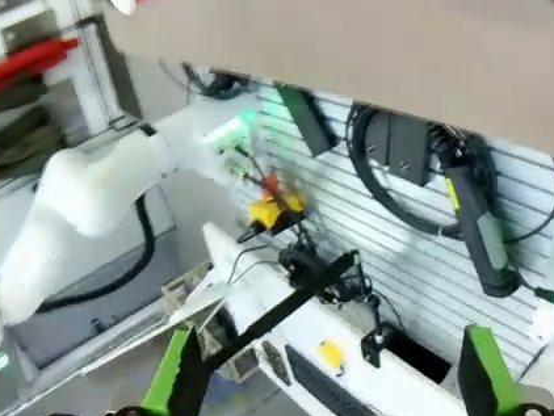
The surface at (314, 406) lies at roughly 1.23 m from the camera.
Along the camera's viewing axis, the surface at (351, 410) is 1.03 m out.
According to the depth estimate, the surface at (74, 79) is 4.33 m from the camera.
